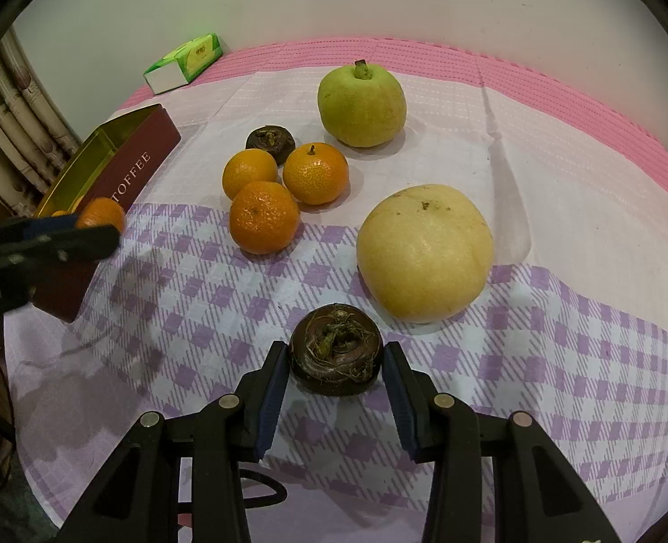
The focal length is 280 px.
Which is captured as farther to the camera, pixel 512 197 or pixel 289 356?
pixel 512 197

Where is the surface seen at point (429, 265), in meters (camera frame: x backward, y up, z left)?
(-0.100, 0.002, -0.036)

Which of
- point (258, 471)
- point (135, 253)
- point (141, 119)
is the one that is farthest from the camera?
point (141, 119)

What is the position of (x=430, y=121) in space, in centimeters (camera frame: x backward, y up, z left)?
(-20.4, 13.2, -8.4)

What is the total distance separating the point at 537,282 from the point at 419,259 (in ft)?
0.26

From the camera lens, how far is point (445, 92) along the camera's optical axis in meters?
0.23

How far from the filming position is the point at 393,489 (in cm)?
9.6

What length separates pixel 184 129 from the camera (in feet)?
0.84

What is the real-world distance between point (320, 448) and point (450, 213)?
120 mm

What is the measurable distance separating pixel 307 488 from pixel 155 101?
55.9 cm

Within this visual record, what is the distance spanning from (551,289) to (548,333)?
0.084 ft

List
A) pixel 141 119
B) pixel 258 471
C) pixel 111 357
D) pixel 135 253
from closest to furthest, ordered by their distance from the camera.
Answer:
pixel 258 471
pixel 111 357
pixel 135 253
pixel 141 119

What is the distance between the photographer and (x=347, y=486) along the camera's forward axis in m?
0.10

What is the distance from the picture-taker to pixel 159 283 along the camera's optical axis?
0.16 meters

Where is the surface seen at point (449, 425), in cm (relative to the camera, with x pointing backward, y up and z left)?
(-6.3, -4.3, -3.2)

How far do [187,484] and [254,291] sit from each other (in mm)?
123

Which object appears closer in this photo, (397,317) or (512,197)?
(397,317)

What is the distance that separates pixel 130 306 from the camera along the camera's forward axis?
0.513ft

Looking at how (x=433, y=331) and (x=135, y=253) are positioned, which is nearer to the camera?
(x=433, y=331)

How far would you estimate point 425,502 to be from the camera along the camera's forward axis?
90mm

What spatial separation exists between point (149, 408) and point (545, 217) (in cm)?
28.9

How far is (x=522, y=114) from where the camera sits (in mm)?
208

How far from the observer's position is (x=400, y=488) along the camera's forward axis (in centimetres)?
9.6
